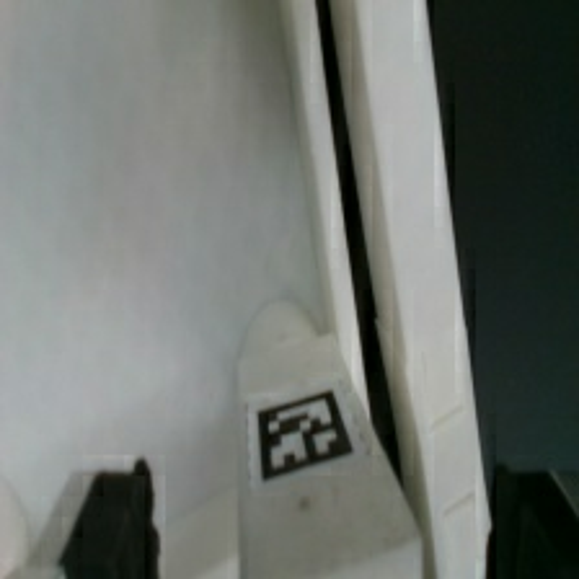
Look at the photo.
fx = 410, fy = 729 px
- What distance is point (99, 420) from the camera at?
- The distance between the lens and point (99, 420) is 150 mm.
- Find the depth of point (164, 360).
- The z-distance from the camera to point (164, 360) is 150 mm.
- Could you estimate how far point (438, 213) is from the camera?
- From the viewpoint of this photo, point (438, 213) is 130 mm away.
